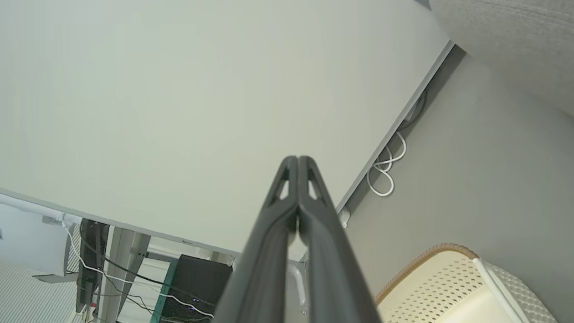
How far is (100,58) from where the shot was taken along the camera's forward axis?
0.634 m

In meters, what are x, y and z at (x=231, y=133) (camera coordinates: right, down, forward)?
(-0.152, -0.078, 0.754)

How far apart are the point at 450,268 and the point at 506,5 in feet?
1.331

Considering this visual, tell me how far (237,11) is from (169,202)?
59.8 centimetres

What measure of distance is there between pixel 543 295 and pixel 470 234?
0.524ft

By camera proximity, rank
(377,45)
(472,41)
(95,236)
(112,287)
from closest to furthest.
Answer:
(472,41) → (377,45) → (95,236) → (112,287)

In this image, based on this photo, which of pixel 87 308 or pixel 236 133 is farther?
pixel 87 308

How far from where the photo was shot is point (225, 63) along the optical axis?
65.6 centimetres

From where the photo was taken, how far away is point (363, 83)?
2.296ft

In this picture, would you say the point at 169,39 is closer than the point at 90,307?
Yes

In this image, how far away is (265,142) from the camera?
775 millimetres

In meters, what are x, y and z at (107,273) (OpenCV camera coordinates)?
(-0.749, 0.466, 1.159)

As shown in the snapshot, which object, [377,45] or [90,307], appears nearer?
[377,45]

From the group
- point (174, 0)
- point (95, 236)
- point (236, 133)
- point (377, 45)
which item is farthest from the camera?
point (95, 236)

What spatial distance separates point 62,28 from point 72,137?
11.03 inches

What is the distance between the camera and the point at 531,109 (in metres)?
0.488

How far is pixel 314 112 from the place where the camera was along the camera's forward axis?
734 millimetres

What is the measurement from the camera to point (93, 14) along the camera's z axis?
584mm

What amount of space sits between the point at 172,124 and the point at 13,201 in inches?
24.80

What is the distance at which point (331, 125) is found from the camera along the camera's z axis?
75.9 centimetres

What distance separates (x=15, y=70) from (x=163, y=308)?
1636 millimetres

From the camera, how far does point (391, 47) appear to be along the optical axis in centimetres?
65.4

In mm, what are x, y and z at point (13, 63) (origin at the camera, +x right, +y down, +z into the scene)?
(-644, -230, 624)
